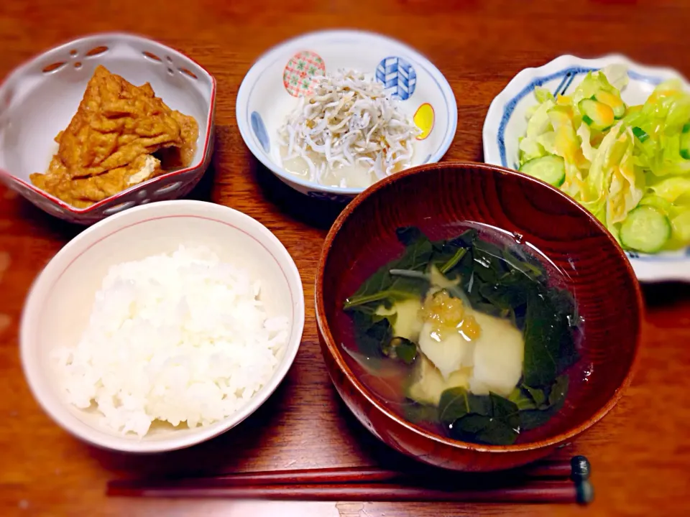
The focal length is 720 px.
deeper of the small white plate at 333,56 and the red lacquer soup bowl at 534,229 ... The small white plate.
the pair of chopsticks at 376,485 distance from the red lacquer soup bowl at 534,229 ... 12.4 centimetres.
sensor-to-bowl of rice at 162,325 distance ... 29.6 centimetres.
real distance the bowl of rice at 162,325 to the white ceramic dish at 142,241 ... 4.4 centimetres.
